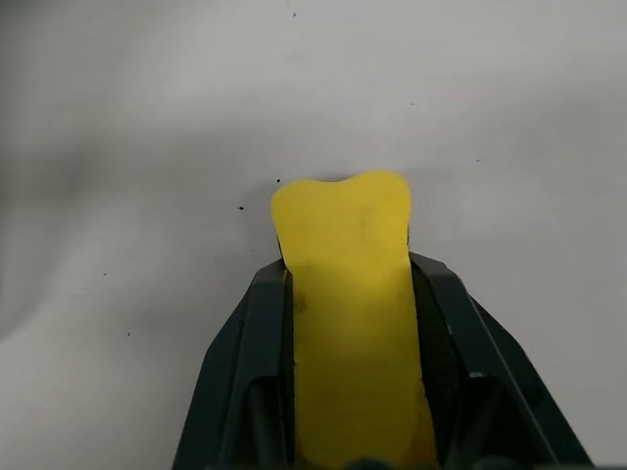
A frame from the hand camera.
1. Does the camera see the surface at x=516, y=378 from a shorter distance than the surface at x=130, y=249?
yes
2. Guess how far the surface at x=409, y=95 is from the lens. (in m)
0.127
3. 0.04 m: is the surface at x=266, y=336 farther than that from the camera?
yes
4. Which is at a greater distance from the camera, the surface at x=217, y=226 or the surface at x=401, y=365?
surface at x=217, y=226
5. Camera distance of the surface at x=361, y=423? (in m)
0.075
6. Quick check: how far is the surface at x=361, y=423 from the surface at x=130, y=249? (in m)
0.076
